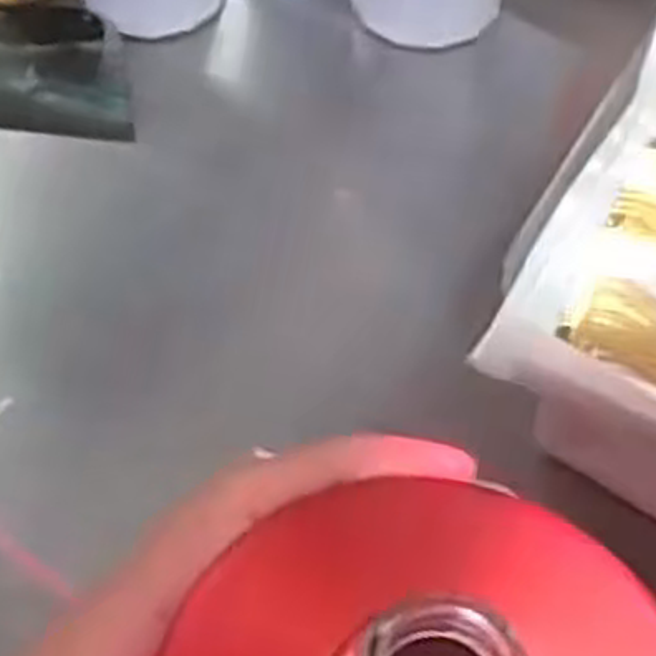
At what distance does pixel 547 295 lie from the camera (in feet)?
1.18

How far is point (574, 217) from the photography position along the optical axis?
375 mm

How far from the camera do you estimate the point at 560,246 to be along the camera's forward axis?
1.215ft

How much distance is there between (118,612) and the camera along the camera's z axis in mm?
229

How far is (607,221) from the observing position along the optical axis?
0.38 m

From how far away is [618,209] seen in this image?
0.38 metres

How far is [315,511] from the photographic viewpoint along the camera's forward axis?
21.8 cm

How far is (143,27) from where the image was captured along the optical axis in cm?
50.3
